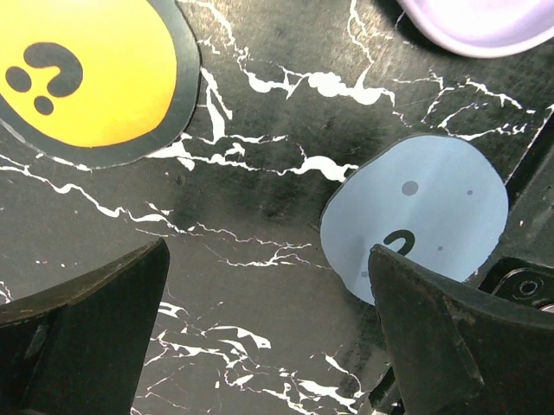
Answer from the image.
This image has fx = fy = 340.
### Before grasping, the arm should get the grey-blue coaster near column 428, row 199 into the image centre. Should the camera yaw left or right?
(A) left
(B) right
(B) right

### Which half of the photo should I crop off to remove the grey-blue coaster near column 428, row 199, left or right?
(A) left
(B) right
(B) right

